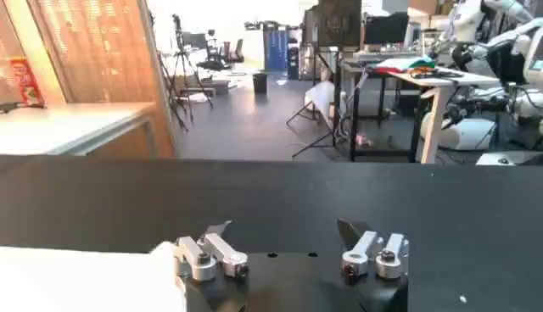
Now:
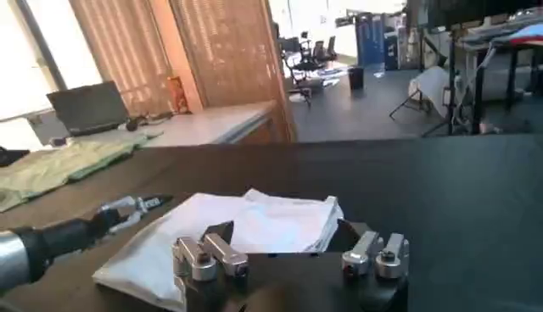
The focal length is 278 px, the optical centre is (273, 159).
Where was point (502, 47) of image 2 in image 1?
[373, 73]
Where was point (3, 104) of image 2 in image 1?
out of view
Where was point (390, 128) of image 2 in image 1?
[286, 135]
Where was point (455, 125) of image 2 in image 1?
[337, 136]
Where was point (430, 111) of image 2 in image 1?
[320, 121]
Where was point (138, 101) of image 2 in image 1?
out of view
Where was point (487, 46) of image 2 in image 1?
[362, 70]
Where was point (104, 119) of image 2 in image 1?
out of view
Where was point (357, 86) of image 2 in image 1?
[261, 91]
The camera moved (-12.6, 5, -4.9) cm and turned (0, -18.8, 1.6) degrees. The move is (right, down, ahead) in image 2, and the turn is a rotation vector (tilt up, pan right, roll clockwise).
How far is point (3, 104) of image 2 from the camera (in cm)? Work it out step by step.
Same point in image 1: out of view, so can't triangulate
Estimated depth ≈ 249.1 cm
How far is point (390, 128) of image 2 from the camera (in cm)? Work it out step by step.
Same point in image 1: (286, 135)
Lens distortion: small
Without the rotation = (286, 135) rotated by (0, 18.8, -1.6) degrees = (382, 132)
Disparity in x = 382 − 390 = -8 px, too small to triangulate
Estimated depth ≈ 304.0 cm
